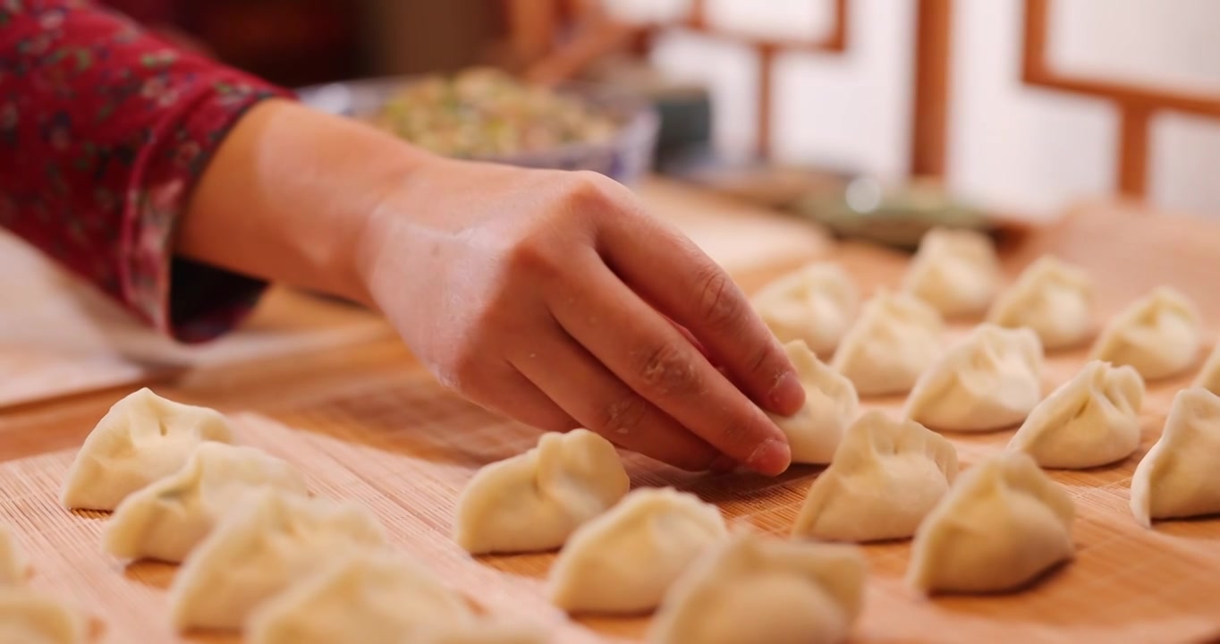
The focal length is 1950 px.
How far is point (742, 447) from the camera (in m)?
0.595
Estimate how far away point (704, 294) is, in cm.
59.0
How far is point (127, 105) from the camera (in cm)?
72.5
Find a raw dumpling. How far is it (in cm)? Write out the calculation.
Position in the image: (265, 554)
Edge pixels: (170, 603), (362, 507)
Size in the image = sqrt((362 - 170)^2 + (603 - 507)^2) = 215 px
Physical size ≈ 6.0 cm
Distance = focal length * physical size / size in the image = 1950 * 6.0 / 215 = 54.4 cm
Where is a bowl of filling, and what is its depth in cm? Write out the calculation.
Position in the image: (504, 120)
Edge pixels: (297, 93), (656, 139)
Size in the image = sqrt((656 - 297)^2 + (139 - 93)^2) = 362 px
Physical size ≈ 16.2 cm
Distance = focal length * physical size / size in the image = 1950 * 16.2 / 362 = 87.3 cm
